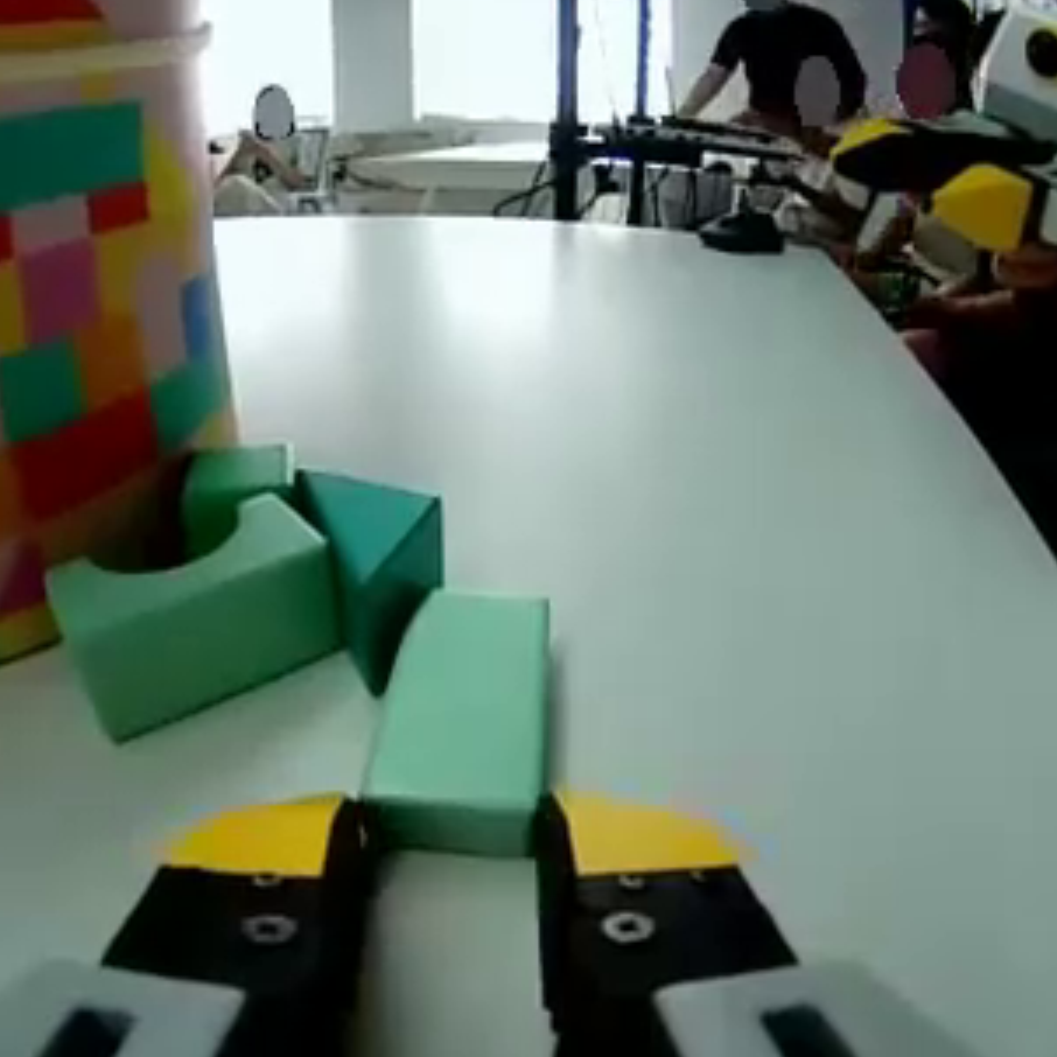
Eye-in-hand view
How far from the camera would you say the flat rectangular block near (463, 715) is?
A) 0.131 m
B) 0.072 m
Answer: A
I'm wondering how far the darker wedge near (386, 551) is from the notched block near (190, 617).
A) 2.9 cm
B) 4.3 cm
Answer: B
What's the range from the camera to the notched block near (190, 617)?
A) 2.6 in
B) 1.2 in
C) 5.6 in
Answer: C
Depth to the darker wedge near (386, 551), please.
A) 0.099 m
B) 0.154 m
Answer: B
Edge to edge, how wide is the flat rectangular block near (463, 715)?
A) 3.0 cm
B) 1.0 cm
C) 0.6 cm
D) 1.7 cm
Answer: A
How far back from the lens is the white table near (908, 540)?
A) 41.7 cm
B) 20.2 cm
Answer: B
